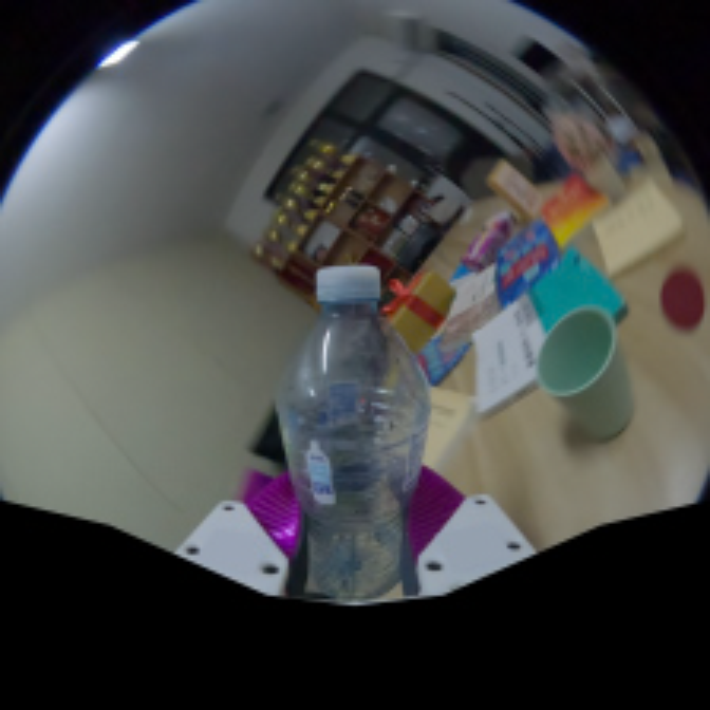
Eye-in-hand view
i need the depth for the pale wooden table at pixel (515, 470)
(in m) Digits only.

0.26

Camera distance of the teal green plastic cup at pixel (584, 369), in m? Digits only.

0.20

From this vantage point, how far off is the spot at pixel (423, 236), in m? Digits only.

2.21

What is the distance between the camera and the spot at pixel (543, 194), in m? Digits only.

0.57

